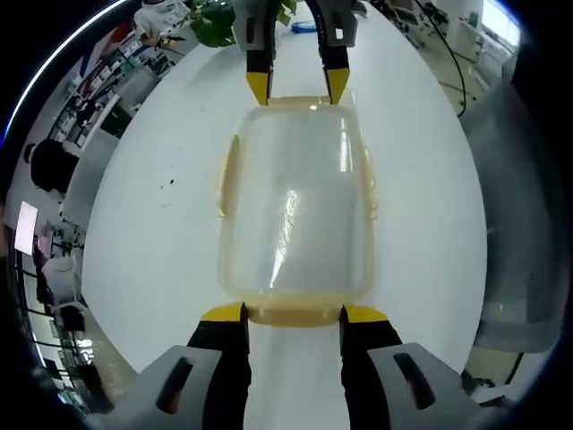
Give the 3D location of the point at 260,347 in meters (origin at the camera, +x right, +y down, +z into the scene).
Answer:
(-0.042, 0.179, 0.210)

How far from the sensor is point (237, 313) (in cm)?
9.1

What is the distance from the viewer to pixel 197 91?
1.458 feet

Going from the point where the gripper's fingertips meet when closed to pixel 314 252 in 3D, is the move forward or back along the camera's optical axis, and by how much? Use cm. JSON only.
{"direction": "forward", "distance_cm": 4.8}

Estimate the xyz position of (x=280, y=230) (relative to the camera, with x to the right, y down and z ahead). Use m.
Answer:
(-0.011, 0.015, 0.178)

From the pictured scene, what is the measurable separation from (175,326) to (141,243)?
195 millimetres

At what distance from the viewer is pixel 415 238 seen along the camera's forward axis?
0.210 m

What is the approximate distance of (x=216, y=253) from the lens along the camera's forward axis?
0.264 meters

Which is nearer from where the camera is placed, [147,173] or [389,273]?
[389,273]

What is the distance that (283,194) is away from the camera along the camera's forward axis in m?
0.183

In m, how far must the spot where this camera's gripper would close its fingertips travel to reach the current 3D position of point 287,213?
0.075

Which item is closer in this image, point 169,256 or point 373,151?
point 373,151

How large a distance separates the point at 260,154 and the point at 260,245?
9.6 centimetres

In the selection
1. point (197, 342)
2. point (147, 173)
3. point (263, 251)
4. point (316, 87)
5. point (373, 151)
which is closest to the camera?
point (197, 342)

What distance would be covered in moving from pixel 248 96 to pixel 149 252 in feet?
1.309

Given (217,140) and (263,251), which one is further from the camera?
(217,140)

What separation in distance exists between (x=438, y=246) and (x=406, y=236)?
53 mm

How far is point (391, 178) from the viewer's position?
0.241 m

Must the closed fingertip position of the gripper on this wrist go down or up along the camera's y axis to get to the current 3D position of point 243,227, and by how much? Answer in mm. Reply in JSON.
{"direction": "up", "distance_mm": 37}

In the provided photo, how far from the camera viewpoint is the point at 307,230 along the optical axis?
0.175m

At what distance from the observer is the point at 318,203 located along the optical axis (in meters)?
0.178

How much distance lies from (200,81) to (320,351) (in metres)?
0.773

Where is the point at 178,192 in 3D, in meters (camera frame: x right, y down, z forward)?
(-0.221, -0.044, 0.321)

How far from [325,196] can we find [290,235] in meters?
0.049

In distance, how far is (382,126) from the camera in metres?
0.269

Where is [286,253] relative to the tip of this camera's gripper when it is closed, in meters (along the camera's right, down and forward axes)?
(-0.002, -0.014, 0.049)

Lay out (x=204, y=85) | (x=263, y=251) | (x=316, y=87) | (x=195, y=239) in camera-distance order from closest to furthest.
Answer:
(x=263, y=251), (x=195, y=239), (x=316, y=87), (x=204, y=85)
